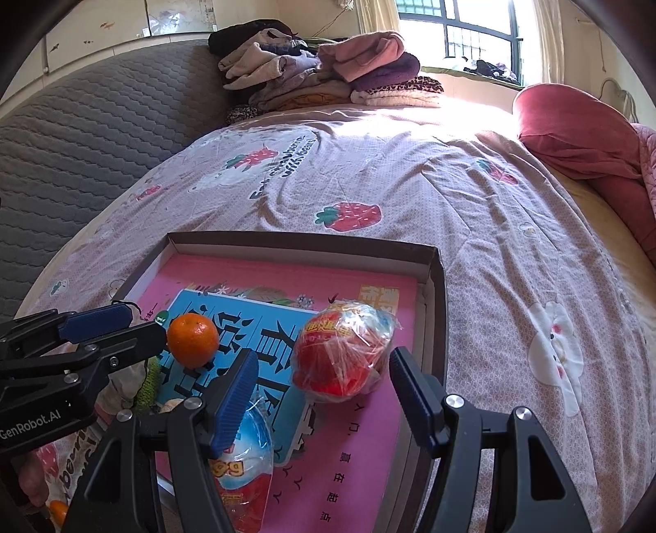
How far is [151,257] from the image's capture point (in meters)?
0.245

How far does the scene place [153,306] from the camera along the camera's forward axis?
221 mm

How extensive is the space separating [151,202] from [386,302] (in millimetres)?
493

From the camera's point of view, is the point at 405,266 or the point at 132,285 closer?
the point at 405,266

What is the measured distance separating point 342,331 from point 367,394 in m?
0.053

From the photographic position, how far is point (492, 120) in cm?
56.0

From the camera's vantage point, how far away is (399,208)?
0.268m

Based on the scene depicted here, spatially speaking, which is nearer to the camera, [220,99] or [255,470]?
[255,470]

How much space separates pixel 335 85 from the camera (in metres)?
0.811

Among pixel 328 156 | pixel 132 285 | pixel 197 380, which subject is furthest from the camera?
pixel 328 156

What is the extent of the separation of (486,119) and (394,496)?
36.91 inches

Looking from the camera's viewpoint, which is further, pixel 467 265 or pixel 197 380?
pixel 467 265

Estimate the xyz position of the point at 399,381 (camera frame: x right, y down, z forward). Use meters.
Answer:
(0.032, 0.041, 0.099)

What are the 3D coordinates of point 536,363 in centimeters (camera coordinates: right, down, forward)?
(15.2, 5.5, 12.8)

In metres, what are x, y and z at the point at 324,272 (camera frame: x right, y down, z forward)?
(-0.001, -0.012, 0.216)

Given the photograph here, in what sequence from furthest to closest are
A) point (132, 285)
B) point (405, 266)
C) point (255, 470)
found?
point (132, 285)
point (405, 266)
point (255, 470)

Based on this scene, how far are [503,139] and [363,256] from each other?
45.2cm

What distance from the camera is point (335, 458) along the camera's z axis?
11.7 cm

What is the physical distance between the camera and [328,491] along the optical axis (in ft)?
0.338

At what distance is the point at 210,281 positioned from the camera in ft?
0.761

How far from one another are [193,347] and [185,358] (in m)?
0.013

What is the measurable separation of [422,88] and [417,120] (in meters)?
0.461

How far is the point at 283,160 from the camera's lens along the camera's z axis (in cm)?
39.9
